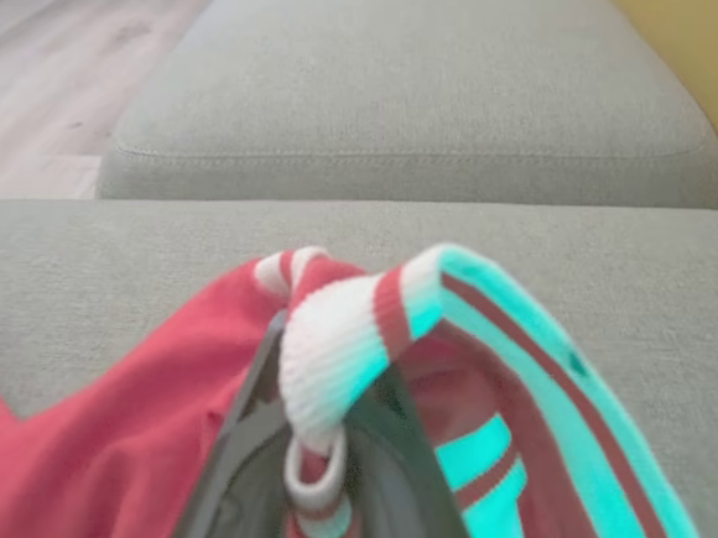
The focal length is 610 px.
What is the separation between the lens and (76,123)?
53.25 inches

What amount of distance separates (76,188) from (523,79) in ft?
2.93

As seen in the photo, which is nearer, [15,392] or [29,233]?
[15,392]

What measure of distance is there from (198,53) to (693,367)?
55.9 centimetres

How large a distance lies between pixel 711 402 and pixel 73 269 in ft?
0.97

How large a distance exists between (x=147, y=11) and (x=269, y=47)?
1.67m

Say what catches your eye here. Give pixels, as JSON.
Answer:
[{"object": "band", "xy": [333, 339]}]

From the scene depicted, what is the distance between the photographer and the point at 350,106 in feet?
1.74

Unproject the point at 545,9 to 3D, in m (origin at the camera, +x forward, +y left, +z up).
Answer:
(0.703, -0.208, 0.292)

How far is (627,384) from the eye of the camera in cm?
24.5

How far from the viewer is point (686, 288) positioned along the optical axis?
29.9 cm

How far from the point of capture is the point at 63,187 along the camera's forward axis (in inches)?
44.41

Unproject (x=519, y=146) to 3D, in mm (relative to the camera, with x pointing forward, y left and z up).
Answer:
(501, -128, 98)

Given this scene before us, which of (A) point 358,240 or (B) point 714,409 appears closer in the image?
(B) point 714,409

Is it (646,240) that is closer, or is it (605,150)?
(646,240)

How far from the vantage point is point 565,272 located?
0.31 m

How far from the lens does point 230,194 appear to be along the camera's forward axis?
0.52 meters

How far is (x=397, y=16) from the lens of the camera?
26.04 inches
